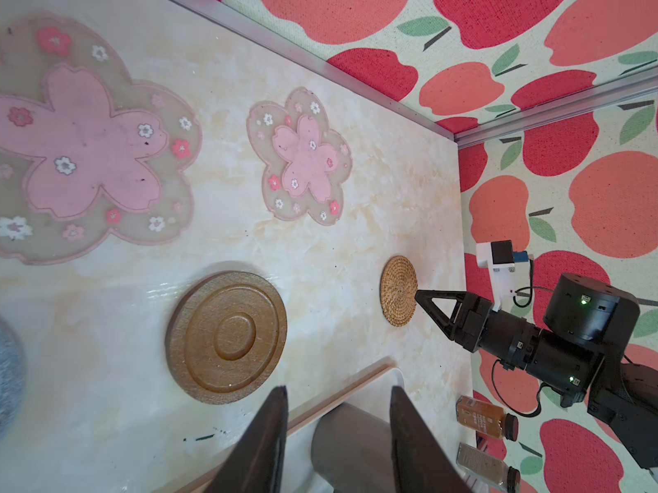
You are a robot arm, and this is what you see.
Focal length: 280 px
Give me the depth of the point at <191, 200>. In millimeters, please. 244
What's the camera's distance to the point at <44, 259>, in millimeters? 184
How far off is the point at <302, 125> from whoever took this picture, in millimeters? 331
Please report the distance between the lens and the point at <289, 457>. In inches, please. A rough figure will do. 12
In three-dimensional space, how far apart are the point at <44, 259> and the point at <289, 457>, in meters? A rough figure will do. 0.27
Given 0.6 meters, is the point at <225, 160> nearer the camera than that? yes
